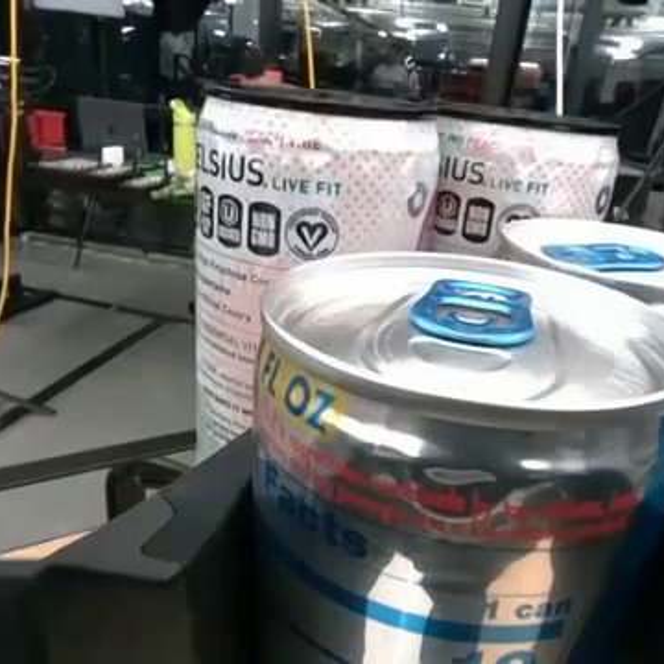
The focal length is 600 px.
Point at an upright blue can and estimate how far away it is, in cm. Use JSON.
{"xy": [469, 460], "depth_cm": 5.7}
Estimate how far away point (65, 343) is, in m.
2.430
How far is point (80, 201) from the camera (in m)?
3.447
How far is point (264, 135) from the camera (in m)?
0.116
